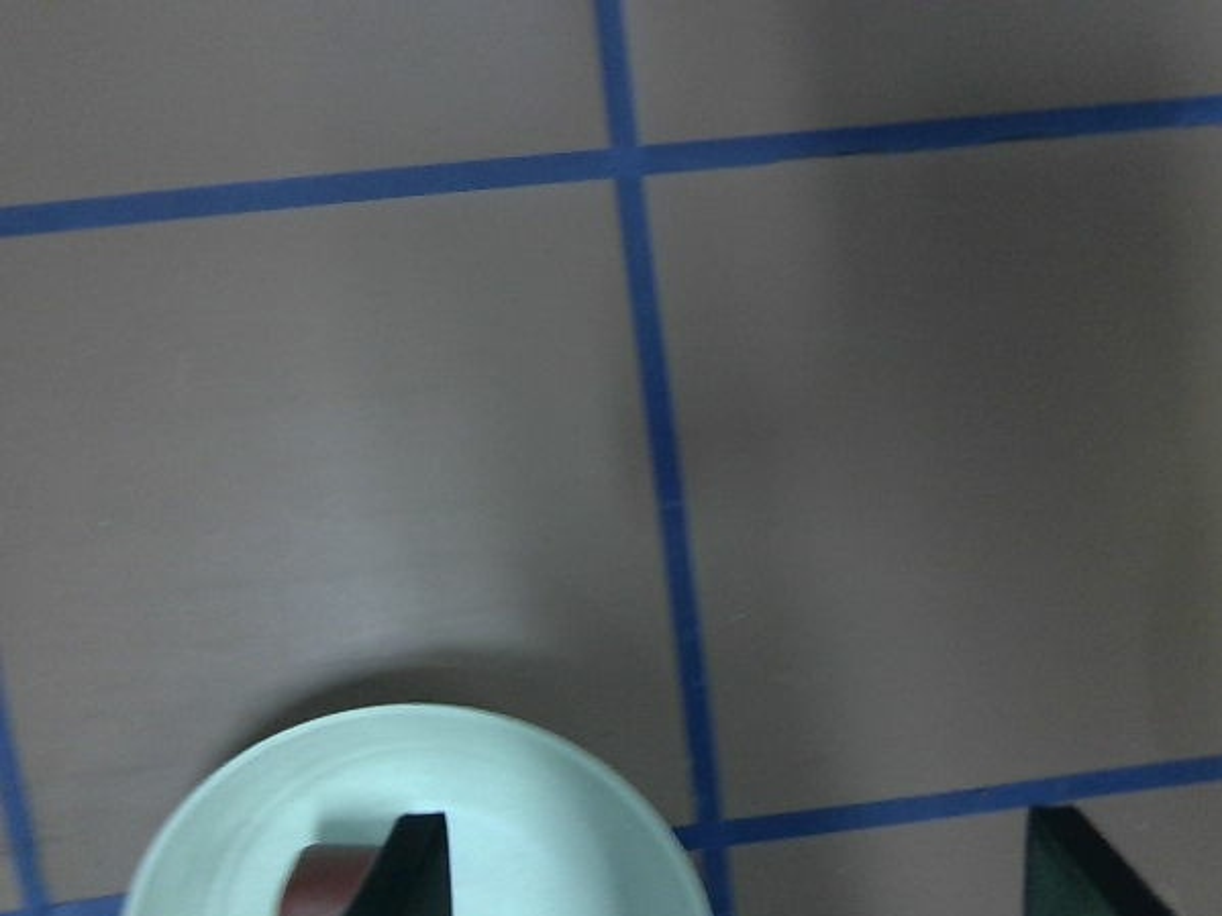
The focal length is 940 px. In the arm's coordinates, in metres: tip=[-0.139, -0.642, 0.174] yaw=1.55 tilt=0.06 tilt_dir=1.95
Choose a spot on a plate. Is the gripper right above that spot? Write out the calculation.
Plate: pixel (511, 817)
Spot straight below the gripper: (665, 613)
Error right in the picture ≈ -0.057 m
Error up in the picture ≈ -0.071 m
Picture right, in the arm's axes = (cos(yaw), sin(yaw)) = (cos(1.55), sin(1.55)) = (0.021, 1.000)
Picture up, in the arm's axes = (-sin(yaw), cos(yaw)) = (-1.000, 0.021)
Move = error right · picture right + error up · picture up = -0.057 · (0.021, 1.000) + (-0.071) · (-1.000, 0.021) = (0.070, -0.058) m
Goal = tip + move = (-0.139, -0.642) + (0.070, -0.058) = (-0.069, -0.700) m
Distance to move = √(0.070² + (-0.058)²) = 0.091 m
Lined up (within 0.02 m)? 0.091 ≥ 0.02, so no
